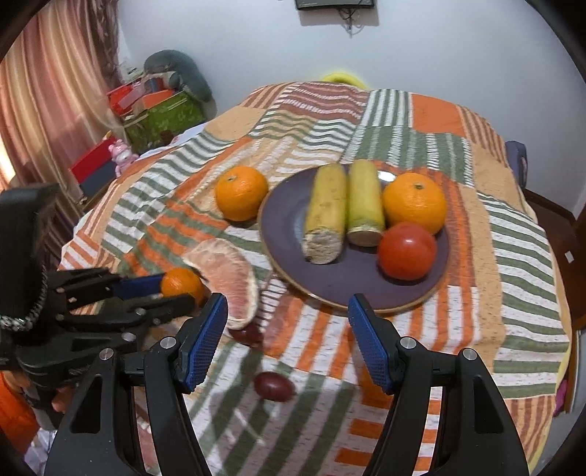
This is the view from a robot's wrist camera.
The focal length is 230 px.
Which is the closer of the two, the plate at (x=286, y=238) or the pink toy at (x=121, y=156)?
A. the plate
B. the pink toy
A.
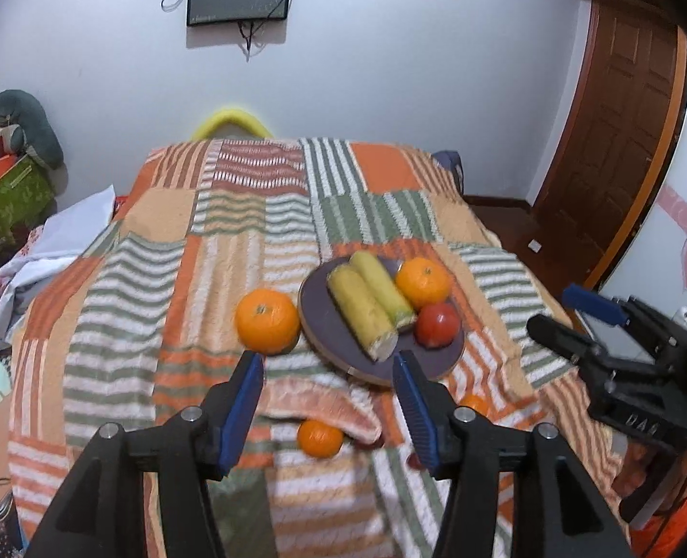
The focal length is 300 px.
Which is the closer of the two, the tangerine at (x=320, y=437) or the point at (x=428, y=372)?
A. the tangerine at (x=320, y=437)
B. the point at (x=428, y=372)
A.
